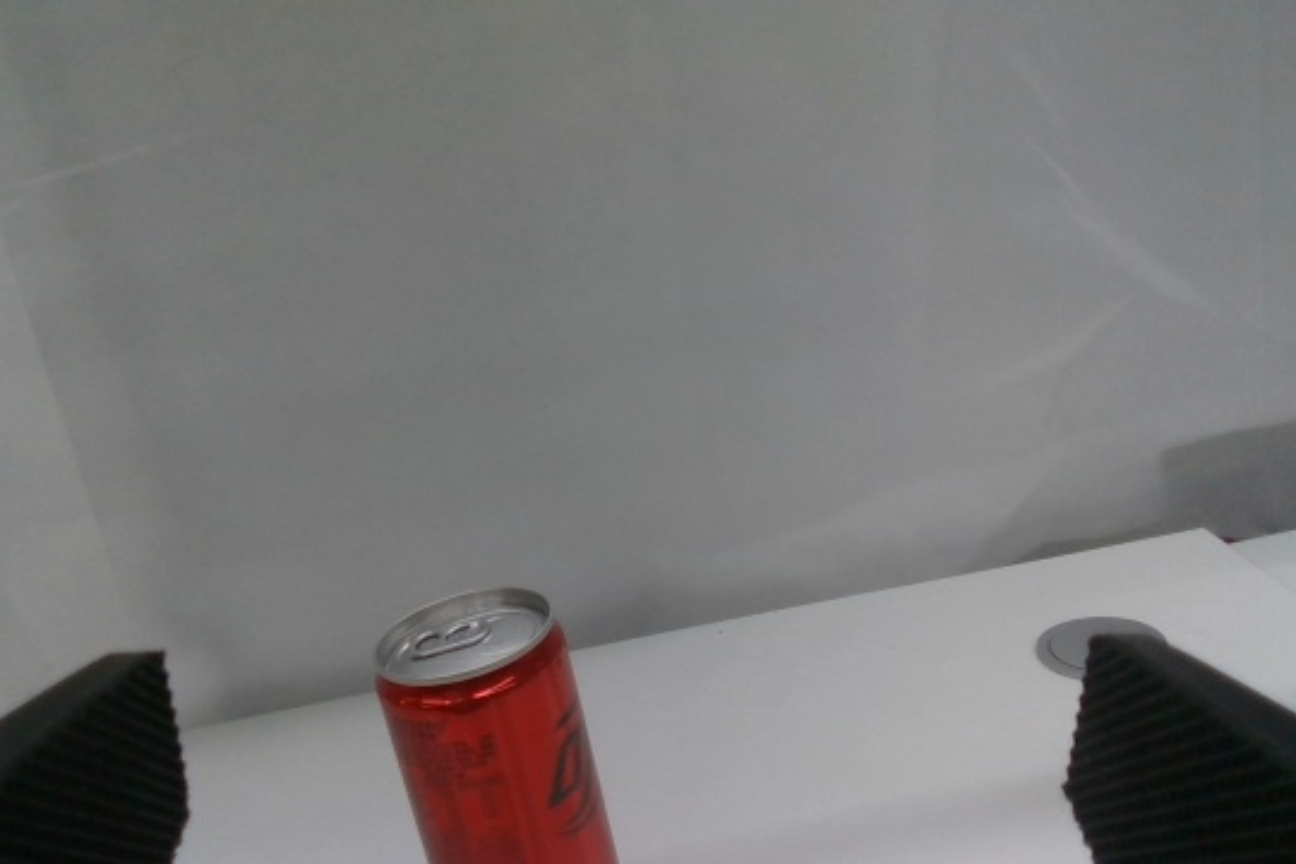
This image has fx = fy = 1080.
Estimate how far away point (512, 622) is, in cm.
31.7
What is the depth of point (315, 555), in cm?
61.3
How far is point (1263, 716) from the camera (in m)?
0.095
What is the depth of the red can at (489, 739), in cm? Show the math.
Actual size ≈ 5.3 cm
Edge pixels: (399, 761), (581, 718)
Size in pixels = √((581 − 399)² + (761 − 718)²) = 187 px
Depth = focal length × actual size ÷ size in pixels = 1080 × 5.3 ÷ 187 = 30.6 cm
